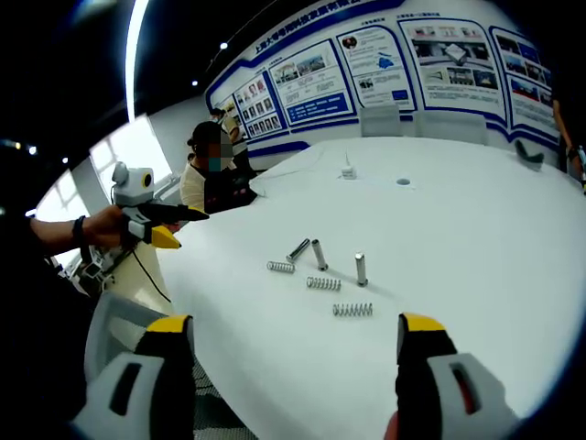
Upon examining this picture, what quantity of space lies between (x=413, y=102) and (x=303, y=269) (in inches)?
82.23

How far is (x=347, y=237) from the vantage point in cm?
35.3

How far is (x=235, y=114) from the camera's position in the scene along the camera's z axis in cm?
329.4

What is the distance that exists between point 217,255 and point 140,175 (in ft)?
0.888

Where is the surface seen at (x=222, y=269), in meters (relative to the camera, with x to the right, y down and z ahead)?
(-0.158, 0.092, 0.386)

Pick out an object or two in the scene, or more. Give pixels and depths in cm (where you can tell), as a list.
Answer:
- pins [319,255]: 29.0 cm
- person [212,170]

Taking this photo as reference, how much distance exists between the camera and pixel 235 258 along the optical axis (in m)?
0.408

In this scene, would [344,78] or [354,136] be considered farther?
[354,136]

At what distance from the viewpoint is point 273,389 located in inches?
6.51

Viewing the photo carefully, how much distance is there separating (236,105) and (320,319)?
4017 mm

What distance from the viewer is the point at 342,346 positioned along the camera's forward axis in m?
0.192

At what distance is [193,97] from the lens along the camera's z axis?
11.474ft

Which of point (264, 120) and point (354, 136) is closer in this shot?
point (354, 136)

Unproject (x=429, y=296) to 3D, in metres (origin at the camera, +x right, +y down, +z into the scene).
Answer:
(0.177, 0.092, 0.198)

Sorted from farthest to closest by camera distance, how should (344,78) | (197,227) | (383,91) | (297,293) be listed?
(344,78) → (383,91) → (197,227) → (297,293)

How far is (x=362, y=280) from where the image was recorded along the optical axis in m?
0.252

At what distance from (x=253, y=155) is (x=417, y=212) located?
3.910 meters

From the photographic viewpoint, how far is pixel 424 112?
692mm
